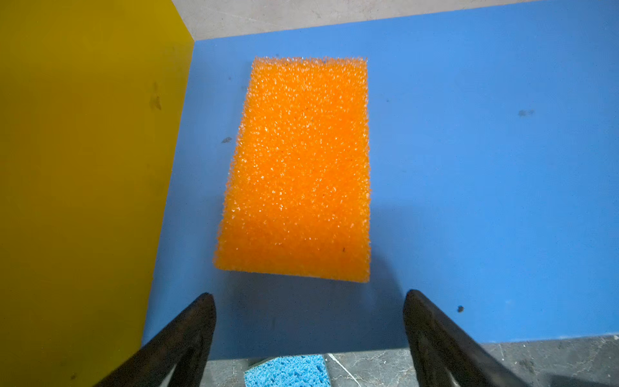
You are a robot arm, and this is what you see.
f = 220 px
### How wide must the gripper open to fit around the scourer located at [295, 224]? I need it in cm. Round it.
7 cm

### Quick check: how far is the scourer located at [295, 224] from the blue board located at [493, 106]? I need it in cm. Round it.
14 cm

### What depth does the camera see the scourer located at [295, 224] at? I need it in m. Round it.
0.10 m

